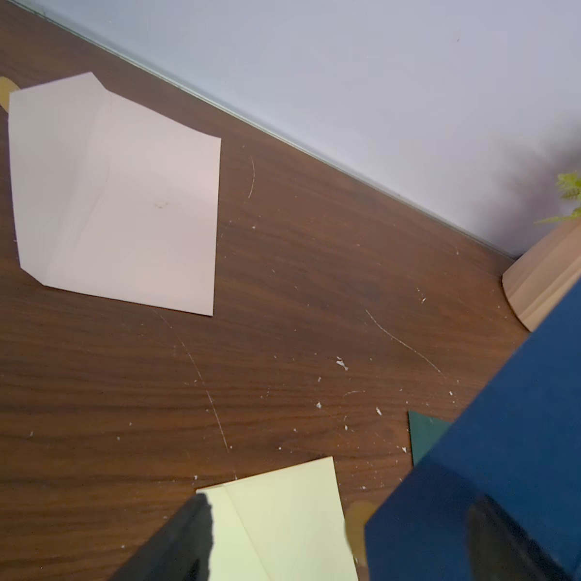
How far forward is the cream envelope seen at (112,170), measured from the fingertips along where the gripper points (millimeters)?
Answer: 247 millimeters from the fingertips.
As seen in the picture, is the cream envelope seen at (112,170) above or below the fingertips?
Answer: In the picture, the cream envelope seen at (112,170) is above the fingertips.
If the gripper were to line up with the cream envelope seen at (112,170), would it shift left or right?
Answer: Left for the cream envelope seen at (112,170).
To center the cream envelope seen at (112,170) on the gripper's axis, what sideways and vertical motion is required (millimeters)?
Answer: Shift 197 millimeters to the left and 66 millimeters up.
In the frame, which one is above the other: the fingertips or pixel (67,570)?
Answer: The fingertips appear above pixel (67,570) in the frame.
